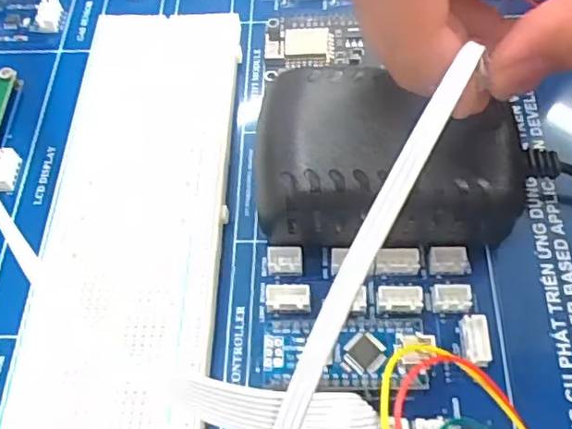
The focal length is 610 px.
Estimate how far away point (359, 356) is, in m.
0.164
